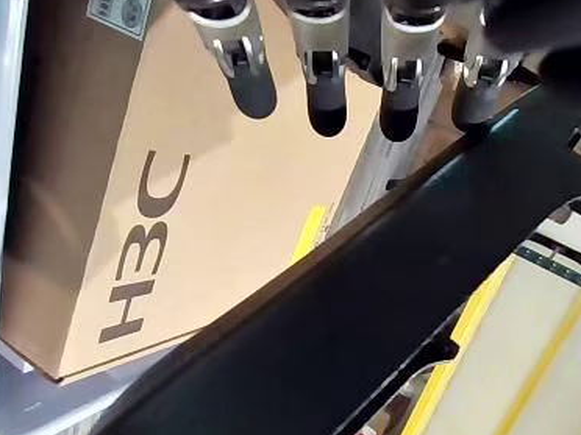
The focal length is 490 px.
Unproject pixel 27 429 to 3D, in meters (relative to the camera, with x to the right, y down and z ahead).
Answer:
(-0.221, 0.181, 0.435)

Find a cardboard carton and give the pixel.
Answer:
(169, 178)

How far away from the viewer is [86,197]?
33.9cm

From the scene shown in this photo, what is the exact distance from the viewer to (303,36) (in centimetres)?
14.0

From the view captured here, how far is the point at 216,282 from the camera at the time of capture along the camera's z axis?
0.451 meters

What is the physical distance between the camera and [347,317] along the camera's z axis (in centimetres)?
12.1

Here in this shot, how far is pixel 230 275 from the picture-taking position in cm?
46.1

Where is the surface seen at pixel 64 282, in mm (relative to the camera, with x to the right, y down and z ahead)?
(-151, 46, 357)

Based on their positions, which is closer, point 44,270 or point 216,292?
point 44,270

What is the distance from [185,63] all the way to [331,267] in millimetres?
249

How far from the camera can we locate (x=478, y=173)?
148 millimetres

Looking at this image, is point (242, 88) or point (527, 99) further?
point (527, 99)

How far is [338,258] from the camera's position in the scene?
0.419ft

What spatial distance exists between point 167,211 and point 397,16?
0.282 m

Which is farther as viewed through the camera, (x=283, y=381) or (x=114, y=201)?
(x=114, y=201)

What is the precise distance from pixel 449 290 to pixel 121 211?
26.9cm

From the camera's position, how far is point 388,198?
14.3 cm

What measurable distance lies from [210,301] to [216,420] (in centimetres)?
33.5
